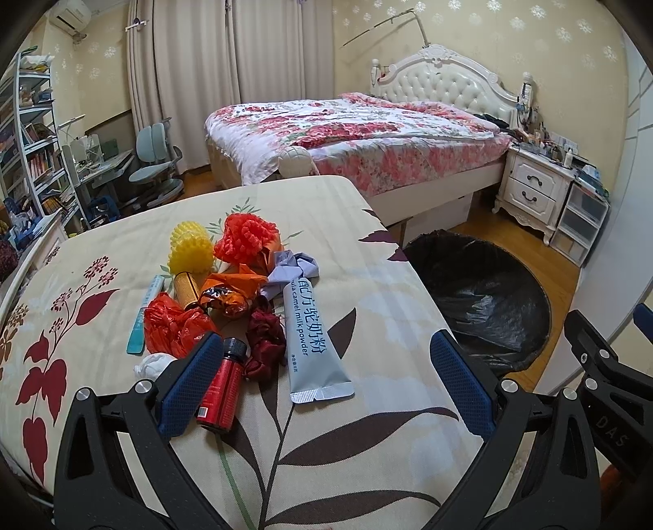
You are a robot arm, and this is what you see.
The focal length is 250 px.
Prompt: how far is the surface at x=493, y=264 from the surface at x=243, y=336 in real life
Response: 43.2 cm

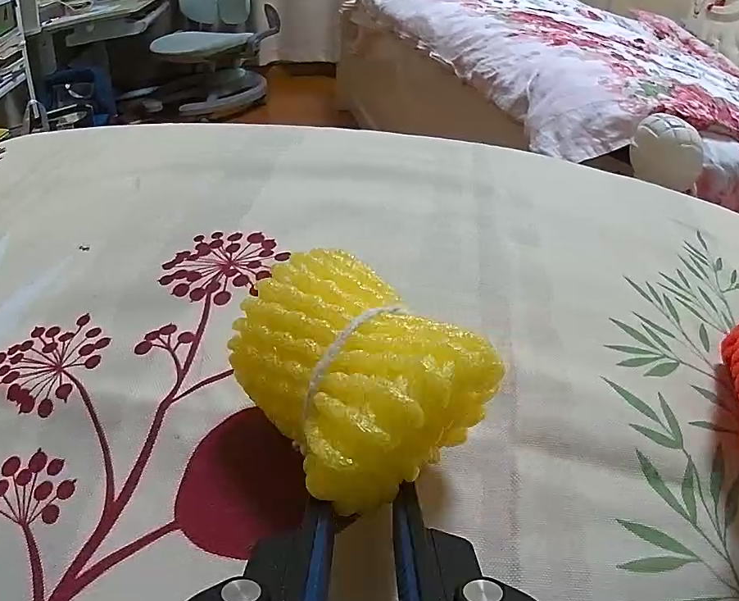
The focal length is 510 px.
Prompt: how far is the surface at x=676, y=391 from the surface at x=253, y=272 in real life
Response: 18.3 cm

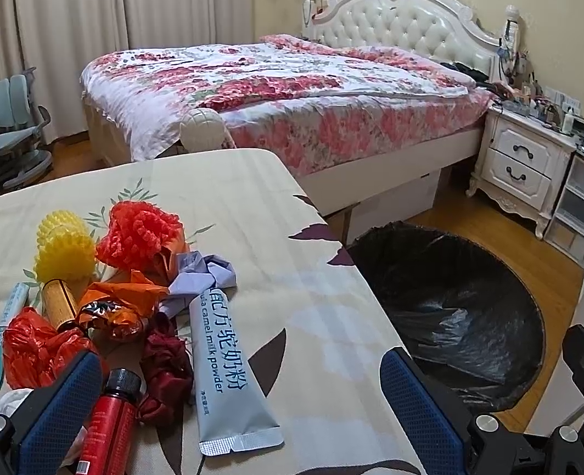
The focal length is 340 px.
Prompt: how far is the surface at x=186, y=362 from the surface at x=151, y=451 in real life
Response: 5.5 cm

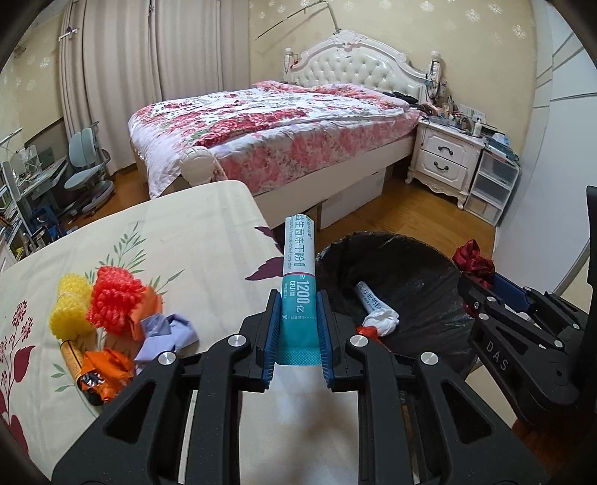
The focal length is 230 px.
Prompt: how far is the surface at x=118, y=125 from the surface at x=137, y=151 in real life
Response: 169.0 cm

